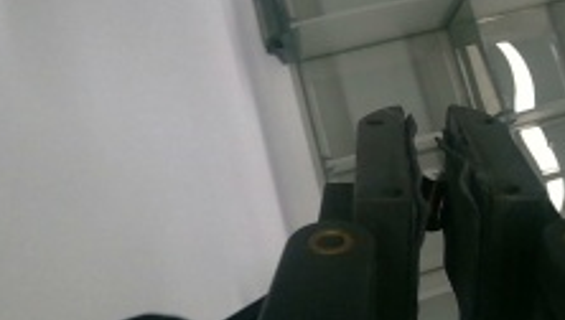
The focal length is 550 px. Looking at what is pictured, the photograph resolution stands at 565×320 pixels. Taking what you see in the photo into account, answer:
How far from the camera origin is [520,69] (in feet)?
0.71

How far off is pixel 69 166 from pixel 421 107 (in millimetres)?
138

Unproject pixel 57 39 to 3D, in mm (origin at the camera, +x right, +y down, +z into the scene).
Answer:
(-87, -48, 232)

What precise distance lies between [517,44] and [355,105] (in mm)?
74

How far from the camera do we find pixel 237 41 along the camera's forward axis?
22.7 centimetres

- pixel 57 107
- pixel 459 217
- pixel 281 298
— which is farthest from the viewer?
pixel 57 107

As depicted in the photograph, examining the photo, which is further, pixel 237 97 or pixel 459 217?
pixel 237 97

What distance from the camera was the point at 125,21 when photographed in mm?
231

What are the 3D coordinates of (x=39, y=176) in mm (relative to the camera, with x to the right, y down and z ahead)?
(-90, 6, 228)

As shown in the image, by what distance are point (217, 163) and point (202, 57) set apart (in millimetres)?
44

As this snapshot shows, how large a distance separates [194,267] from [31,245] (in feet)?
0.20

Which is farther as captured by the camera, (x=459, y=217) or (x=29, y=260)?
(x=29, y=260)

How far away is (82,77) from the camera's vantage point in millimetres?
230

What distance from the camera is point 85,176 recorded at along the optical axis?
22.6 cm

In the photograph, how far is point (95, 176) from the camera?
0.23m

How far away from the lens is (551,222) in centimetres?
7.3

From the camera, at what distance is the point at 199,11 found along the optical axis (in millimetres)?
229

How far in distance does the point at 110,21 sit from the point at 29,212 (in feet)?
0.26

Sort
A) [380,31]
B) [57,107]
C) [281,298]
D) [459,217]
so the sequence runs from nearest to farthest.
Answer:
[281,298]
[459,217]
[380,31]
[57,107]

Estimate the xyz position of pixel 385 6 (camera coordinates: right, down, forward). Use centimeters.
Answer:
(3.5, -5.2, 18.2)

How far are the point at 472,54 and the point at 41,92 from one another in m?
0.17

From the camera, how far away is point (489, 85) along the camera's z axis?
21.6cm
